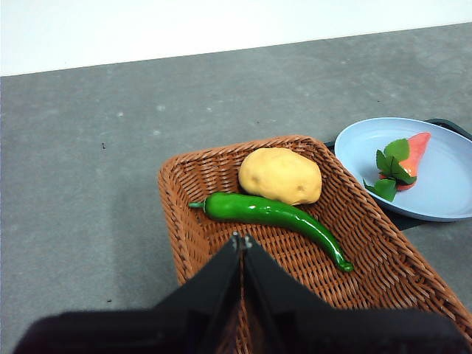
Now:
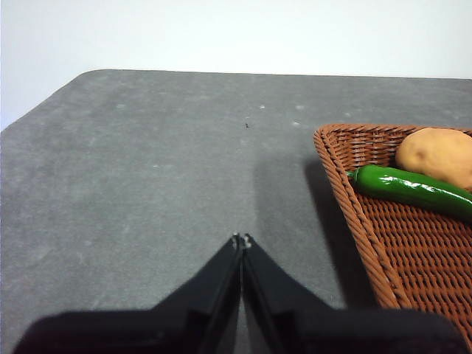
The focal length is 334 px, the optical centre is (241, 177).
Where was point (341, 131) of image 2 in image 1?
[186, 162]
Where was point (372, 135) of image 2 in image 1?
[217, 159]
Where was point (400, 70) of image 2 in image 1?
[260, 39]
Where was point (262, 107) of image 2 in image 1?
[120, 114]
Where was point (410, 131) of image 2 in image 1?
[250, 149]
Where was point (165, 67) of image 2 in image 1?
[1, 73]
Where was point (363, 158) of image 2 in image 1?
[214, 181]
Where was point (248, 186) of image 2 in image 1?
[105, 234]
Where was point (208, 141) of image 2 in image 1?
[59, 180]
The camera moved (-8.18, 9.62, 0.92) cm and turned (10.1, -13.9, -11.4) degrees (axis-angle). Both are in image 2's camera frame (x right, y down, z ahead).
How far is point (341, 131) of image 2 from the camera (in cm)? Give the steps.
In image 1: (186, 162)
Lens distortion: small
With the camera's turn undone = (186, 162) rotated by (-10.1, 13.9, 11.4) degrees = (265, 218)
Shift in y = 218 - 131 = 87 px
Pixels from centre = 218 - 177 = 41 px
Depth = (focal length * move down - pixels from centre * move ahead) / shift = (334 * 9.62 - 41 * 0.92) / 87 = (3213.08 - 37.72) / 87 = 3175.36 / 87 = 36.5 cm
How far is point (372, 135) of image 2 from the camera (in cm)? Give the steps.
In image 1: (217, 159)
Lens distortion: small
With the camera's turn undone = (217, 159) rotated by (-10.1, 13.9, 11.4) degrees = (297, 222)
Shift in y = 222 - 135 = 87 px
Pixels from centre = 222 - 177 = 45 px
Depth = (focal length * move down - pixels from centre * move ahead) / shift = (334 * 9.62 - 45 * 0.92) / 87 = (3213.08 - 41.4) / 87 = 3171.68 / 87 = 36.5 cm
